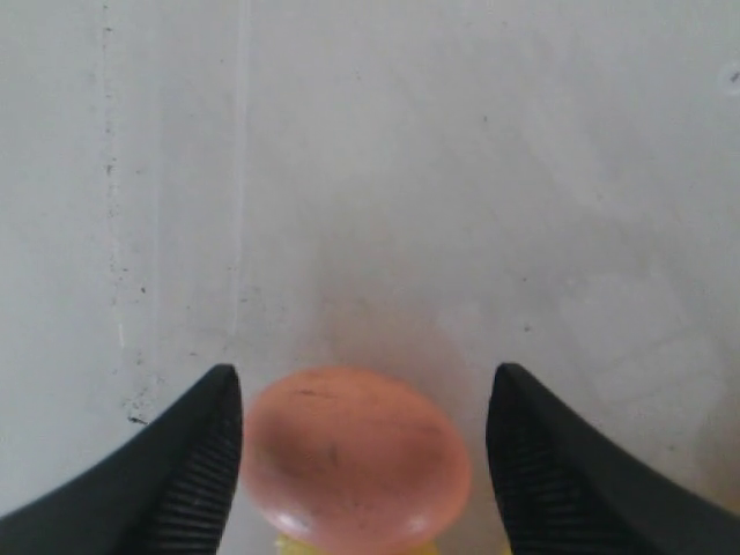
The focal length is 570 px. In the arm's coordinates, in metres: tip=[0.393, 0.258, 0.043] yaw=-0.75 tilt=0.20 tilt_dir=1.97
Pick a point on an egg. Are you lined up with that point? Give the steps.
Egg: at (353, 457)
Going straight down, the gripper lands at: (374, 378)
Error right in the picture ≈ -0.002 m
Error up in the picture ≈ -0.013 m
Picture right, in the arm's axes = (cos(yaw), sin(yaw)) = (cos(-0.75), sin(-0.75)) = (0.732, -0.682)
Picture up, in the arm's axes = (-sin(yaw), cos(yaw)) = (0.682, 0.732)
Move = error right · picture right + error up · picture up = -0.002 · (0.732, -0.682) + (-0.013) · (0.682, 0.732) = (-0.010, -0.008) m
Target = tip + move = (0.393, 0.258) + (-0.010, -0.008) = (0.383, 0.250) m
Distance to move = √((-0.010)² + (-0.008)²) = 0.013 m
Lined up (within 0.02 m)? 0.013 < 0.02, so yes
